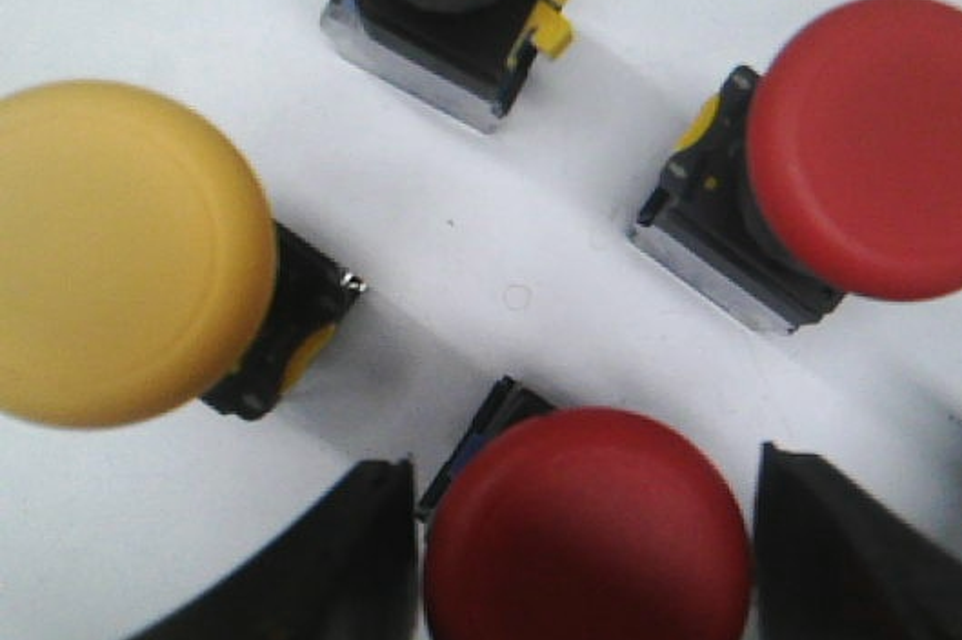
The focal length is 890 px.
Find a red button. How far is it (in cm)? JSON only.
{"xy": [586, 573], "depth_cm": 10.1}
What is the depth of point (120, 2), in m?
0.171
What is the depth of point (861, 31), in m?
0.110
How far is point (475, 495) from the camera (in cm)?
10.1
